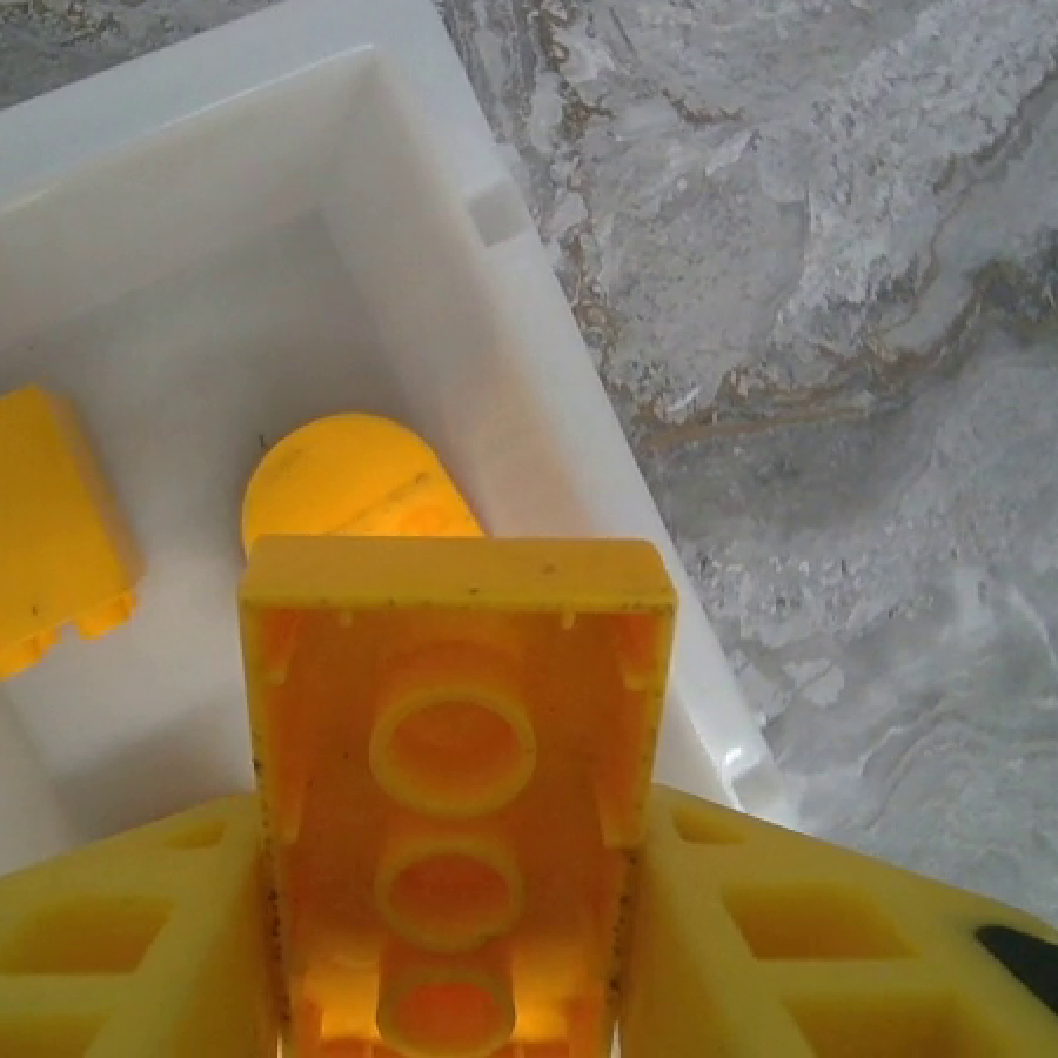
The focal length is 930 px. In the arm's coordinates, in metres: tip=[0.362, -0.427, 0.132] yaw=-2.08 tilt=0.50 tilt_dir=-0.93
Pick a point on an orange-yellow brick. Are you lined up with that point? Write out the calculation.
Orange-yellow brick: at (457, 730)
Spot straight below the gripper: (442, 842)
Error right in the image ≈ -0.003 m
Error up in the image ≈ 0.016 m
Image right, in the arm's axes = (cos(yaw), sin(yaw)) = (cos(-2.08), sin(-2.08)) = (-0.487, -0.873)
Image up, in the arm's axes = (-sin(yaw), cos(yaw)) = (0.873, -0.487)
Move = error right * image right + error up * image up = -0.003 * (-0.487, -0.873) + 0.016 * (0.873, -0.487) = (0.015, -0.005) m
Goal = tip + move = (0.362, -0.427) + (0.015, -0.005) = (0.377, -0.432) m
Length of the move = sqrt(0.015^2 + (-0.005)^2) = 0.016 m
Lined up (within 0.02 m)? 0.016 < 0.02, so yes
